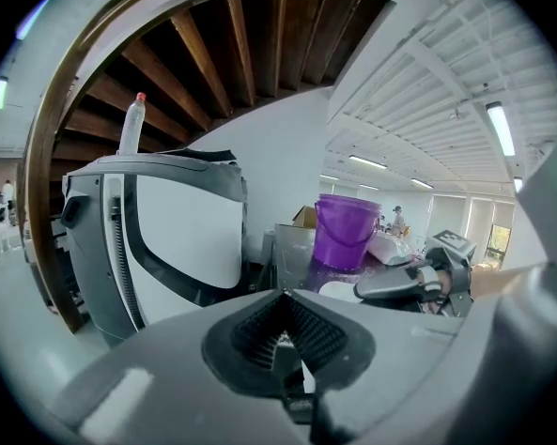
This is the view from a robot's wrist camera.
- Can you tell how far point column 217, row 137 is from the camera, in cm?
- I'd say 131.5cm.
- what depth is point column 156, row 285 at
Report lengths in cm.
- Its depth is about 28.8cm.
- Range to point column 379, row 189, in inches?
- Point column 379, row 189 sits about 180.3in away.
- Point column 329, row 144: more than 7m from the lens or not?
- no
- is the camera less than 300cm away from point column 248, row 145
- yes
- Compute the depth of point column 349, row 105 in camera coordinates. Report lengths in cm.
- 164.7cm.
